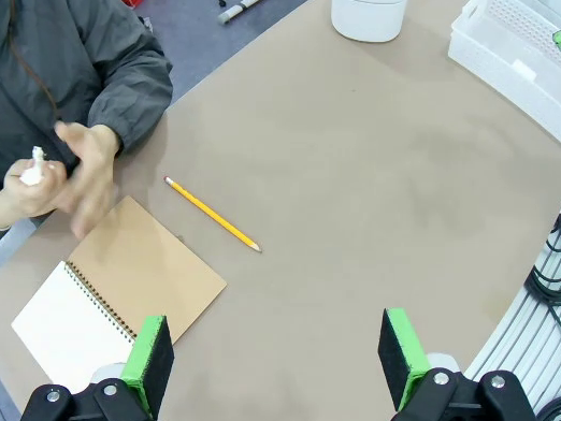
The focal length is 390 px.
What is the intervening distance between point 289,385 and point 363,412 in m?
0.100

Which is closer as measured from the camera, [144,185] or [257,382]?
[257,382]

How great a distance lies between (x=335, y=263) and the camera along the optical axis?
50.1 centimetres

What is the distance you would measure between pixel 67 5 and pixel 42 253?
384 millimetres

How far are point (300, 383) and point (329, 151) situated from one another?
0.323m

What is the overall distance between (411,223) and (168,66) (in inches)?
18.46

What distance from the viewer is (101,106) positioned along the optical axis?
510 millimetres

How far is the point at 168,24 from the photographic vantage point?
1.943 metres

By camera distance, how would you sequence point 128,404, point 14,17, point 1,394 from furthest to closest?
point 1,394 > point 14,17 > point 128,404

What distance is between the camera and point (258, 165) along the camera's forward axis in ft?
1.828

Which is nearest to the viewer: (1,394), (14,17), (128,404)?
(128,404)

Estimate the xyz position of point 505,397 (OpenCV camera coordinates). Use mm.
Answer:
(60, 50, 82)

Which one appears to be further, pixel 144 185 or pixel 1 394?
pixel 1 394

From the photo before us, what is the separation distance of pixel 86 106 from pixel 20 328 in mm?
367

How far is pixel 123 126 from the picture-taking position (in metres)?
0.509

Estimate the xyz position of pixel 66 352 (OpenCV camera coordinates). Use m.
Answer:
(-0.298, 0.204, 0.462)

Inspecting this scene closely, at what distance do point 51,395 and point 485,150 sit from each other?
2.037ft

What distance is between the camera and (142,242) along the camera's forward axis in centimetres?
52.1

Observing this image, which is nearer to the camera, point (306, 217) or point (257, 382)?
point (257, 382)

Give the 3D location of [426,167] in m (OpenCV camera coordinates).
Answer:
(0.216, -0.063, 0.544)

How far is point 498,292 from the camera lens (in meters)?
0.472

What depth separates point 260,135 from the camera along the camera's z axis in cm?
57.6

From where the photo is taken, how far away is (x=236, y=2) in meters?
1.978
